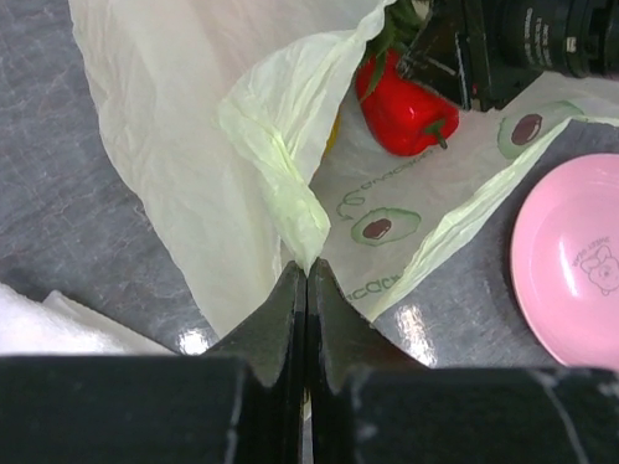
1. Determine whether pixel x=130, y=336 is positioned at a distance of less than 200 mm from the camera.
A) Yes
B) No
B
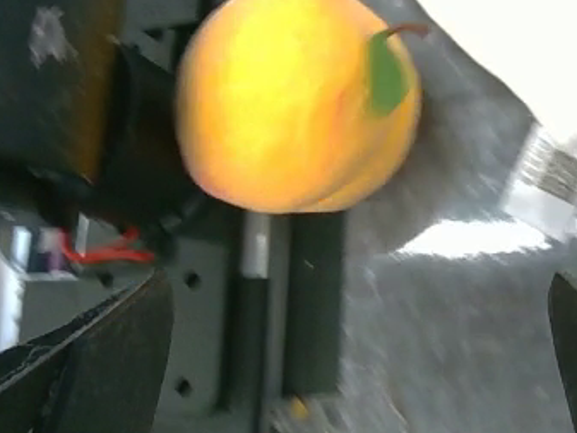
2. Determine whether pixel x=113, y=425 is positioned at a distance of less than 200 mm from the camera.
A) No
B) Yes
B
